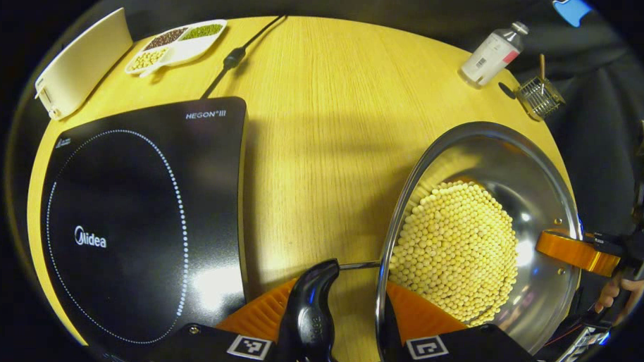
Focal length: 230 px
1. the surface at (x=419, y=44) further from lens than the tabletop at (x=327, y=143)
yep
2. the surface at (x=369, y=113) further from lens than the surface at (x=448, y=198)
yep
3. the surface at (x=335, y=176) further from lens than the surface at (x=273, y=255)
yep
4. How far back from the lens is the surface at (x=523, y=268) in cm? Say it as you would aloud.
fourteen centimetres
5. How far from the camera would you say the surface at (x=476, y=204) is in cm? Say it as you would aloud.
seventeen centimetres
